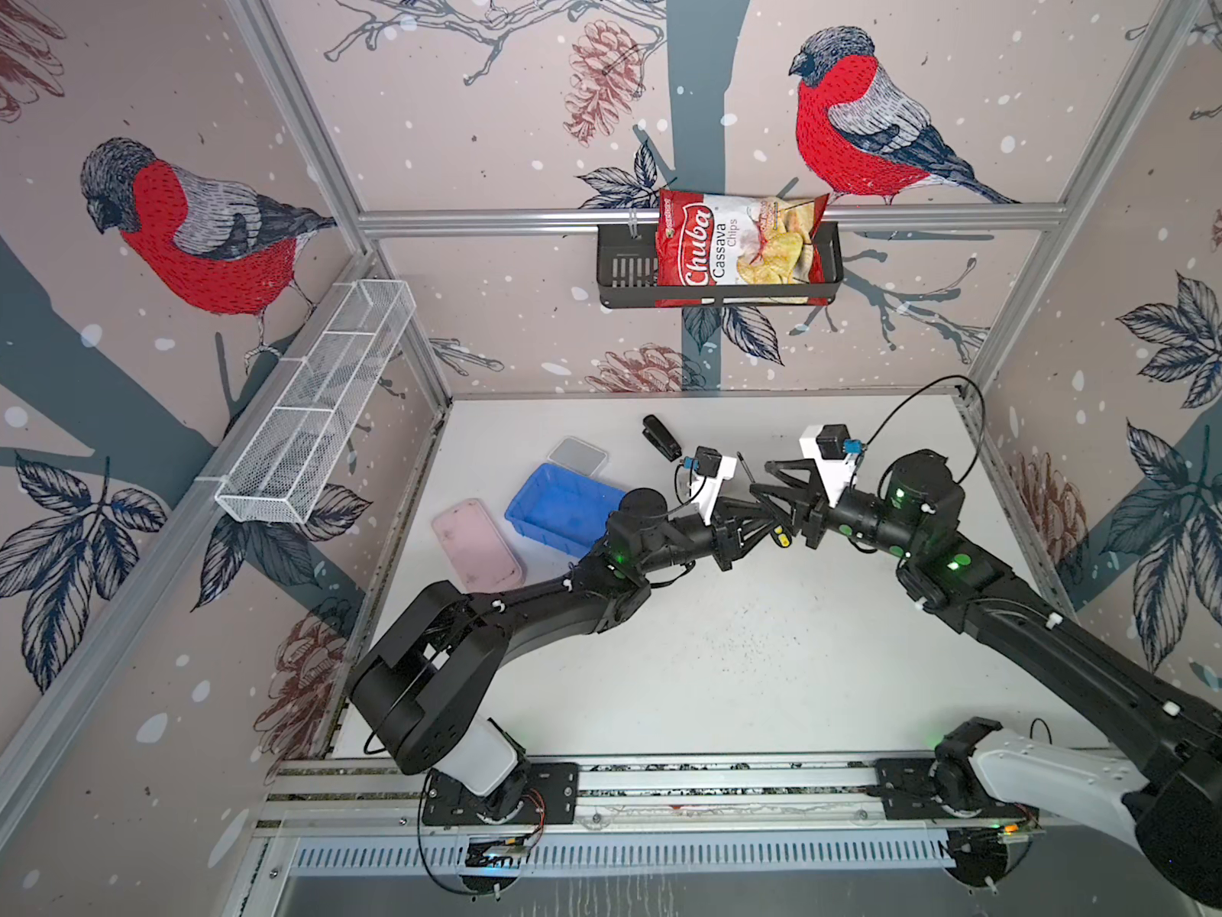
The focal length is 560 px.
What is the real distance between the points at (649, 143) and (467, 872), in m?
1.059
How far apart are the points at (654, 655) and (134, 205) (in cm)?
84.6
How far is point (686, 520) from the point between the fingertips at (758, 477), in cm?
10.8
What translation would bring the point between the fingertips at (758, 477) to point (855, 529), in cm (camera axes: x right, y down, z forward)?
9.9, 5.5, -7.7
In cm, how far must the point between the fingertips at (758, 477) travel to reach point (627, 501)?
17.7
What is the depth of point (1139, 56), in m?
0.772
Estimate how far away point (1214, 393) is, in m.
0.694
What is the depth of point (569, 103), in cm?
84.1
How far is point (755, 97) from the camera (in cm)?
84.3
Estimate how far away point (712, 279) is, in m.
0.898
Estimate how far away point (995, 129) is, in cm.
85.4
